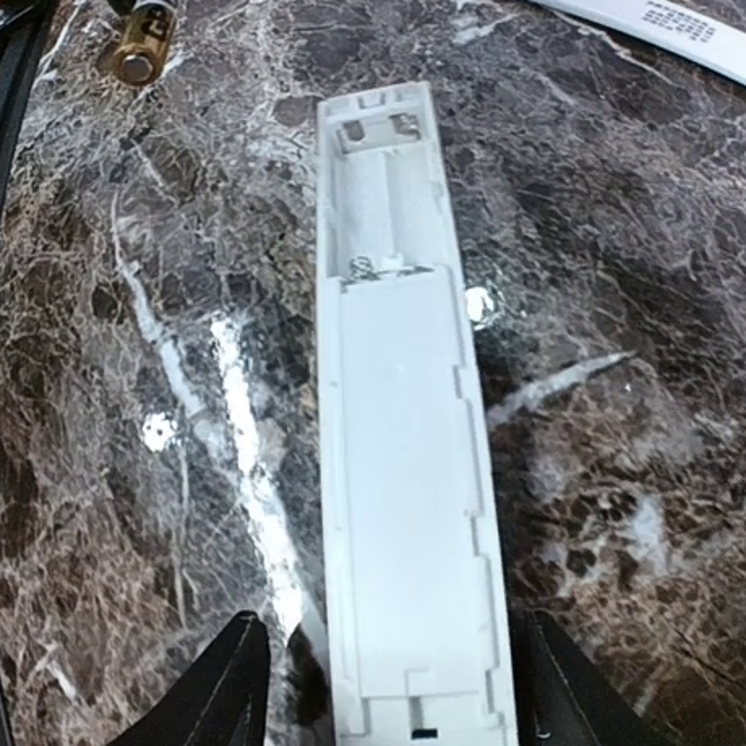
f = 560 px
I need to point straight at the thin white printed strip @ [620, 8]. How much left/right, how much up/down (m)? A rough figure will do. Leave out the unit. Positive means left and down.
(-0.08, -0.13)
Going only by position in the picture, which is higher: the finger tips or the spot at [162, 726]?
the finger tips
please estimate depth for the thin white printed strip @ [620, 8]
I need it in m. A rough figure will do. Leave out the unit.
0.16
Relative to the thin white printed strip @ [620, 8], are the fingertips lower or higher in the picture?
lower
